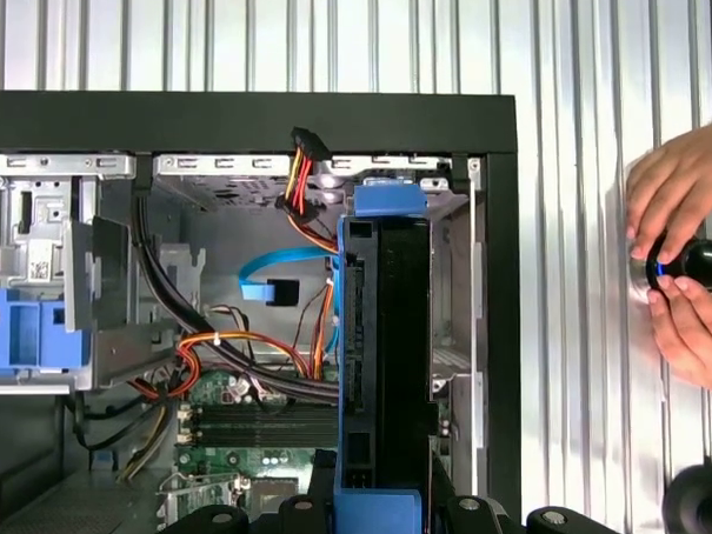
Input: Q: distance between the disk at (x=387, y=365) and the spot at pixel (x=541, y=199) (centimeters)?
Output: 38.5
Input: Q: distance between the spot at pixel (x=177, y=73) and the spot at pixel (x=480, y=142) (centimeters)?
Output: 32.7
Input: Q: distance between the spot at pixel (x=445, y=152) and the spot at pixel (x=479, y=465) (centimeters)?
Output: 18.4
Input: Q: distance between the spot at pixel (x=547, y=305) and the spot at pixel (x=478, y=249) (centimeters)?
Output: 21.0
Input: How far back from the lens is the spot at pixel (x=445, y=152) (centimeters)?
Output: 27.3
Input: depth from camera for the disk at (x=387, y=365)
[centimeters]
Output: 12.3
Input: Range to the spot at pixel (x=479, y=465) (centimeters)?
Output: 26.9
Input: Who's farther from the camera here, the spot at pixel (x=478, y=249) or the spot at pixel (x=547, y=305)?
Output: spot at pixel (x=547, y=305)
